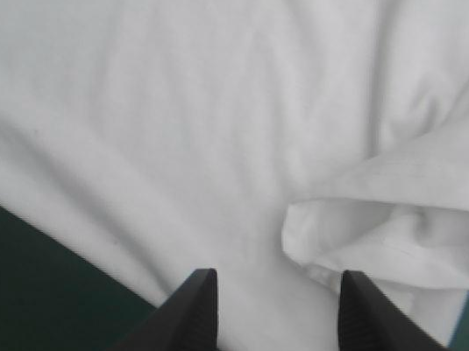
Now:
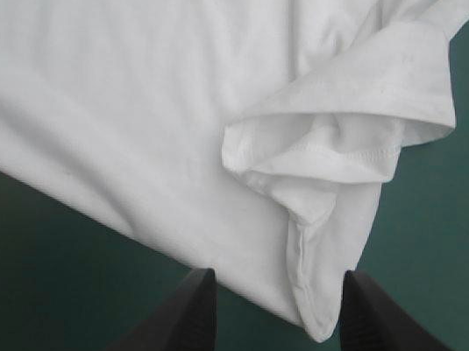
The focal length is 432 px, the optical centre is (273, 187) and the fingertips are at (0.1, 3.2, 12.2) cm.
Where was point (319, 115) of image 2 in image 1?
[402, 204]
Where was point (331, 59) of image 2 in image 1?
[423, 135]
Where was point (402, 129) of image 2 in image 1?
out of view
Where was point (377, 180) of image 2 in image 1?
[466, 286]
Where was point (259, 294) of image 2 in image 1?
out of view
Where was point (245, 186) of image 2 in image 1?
[307, 277]
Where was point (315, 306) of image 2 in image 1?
out of view
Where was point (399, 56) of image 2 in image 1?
out of view
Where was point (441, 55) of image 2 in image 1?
out of view
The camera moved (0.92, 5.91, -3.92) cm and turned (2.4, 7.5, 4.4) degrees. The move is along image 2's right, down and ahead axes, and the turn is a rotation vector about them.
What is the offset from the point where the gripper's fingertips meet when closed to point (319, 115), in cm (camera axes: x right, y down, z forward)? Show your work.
In image 1: (402, 204)
Lens distortion: small
Without the rotation = (402, 204) rotated by (-2.4, -7.5, -4.4) degrees = (344, 214)
Shift in y = 214 - 115 = 99 px
Pixels from centre = 214 - 187 = 27 px
Depth = (focal length * move down - pixels from centre * move ahead) / shift = (432 * 5.91 - 27 * (-3.92)) / 99 = (2553.12 - (-105.84)) / 99 = 2658.96 / 99 = 26.9 cm
Right of the camera = (x - centre x) * depth / focal length = (319 - 273) * 26.9 / 432 = 2.9 cm
Down from the camera = (y - centre y) * depth / focal length = (115 - 187) * 26.9 / 432 = -4.5 cm
Offset = (right, down, depth) - fingertips = (2.9, -4.5, 26.9) - (0.1, 3.2, 12.2) = (2.8, -7.7, 14.7) cm
Between the fingers? no
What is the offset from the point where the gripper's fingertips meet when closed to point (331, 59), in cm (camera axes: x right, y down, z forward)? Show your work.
In image 1: (423, 135)
Lens distortion: small
Without the rotation = (423, 135) rotated by (-2.4, -7.5, -4.4) degrees = (358, 146)
Shift in y = 146 - 59 = 87 px
Pixels from centre = 146 - 187 = -41 px
Depth = (focal length * move down - pixels from centre * move ahead) / shift = (432 * 5.91 - (-41) * (-3.92)) / 87 = (2553.12 - 160.72) / 87 = 2392.4 / 87 = 27.5 cm
Right of the camera = (x - centre x) * depth / focal length = (331 - 273) * 27.5 / 432 = 3.7 cm
Down from the camera = (y - centre y) * depth / focal length = (59 - 187) * 27.5 / 432 = -8.1 cm
Offset = (right, down, depth) - fingertips = (3.7, -8.1, 27.5) - (0.1, 3.2, 12.2) = (3.6, -11.3, 15.3) cm
Between the fingers? no
